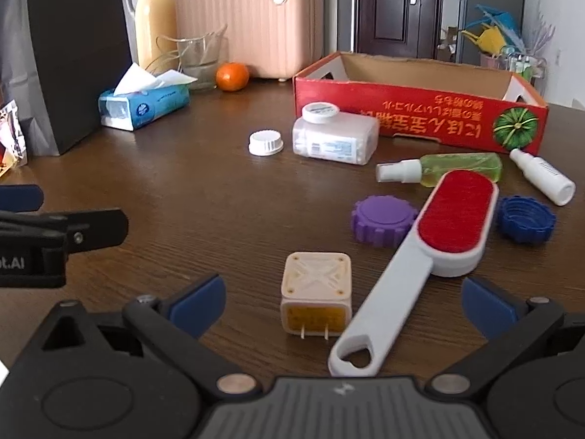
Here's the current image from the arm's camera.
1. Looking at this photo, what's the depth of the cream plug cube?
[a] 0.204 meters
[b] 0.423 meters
[a]
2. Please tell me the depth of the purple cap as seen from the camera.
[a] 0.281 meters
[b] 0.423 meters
[a]
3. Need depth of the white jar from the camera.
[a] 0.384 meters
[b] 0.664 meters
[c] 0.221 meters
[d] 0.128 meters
[a]
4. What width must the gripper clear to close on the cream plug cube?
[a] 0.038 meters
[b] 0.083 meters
[a]
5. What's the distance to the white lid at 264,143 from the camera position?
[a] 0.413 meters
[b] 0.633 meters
[a]
